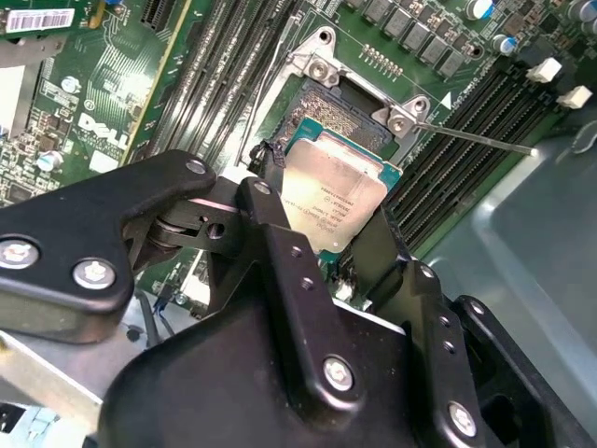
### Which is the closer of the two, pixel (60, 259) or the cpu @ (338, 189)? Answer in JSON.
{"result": "pixel (60, 259)"}

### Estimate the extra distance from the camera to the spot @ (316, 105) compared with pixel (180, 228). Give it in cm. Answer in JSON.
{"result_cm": 7.4}

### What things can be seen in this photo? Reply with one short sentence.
There is a black robotic gripper, a processor, a green circuit board, a processor socket, memory slots and some grey metal casing.

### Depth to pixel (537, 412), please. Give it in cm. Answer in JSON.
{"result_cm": 8.7}

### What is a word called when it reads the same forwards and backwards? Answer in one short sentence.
A word that reads the same forwards and backwards is called a palindrome.

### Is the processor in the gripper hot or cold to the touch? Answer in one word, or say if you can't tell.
Unknown

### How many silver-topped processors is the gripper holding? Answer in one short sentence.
The gripper is holding one processor.

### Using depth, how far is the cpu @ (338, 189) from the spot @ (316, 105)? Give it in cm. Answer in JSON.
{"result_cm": 5.4}

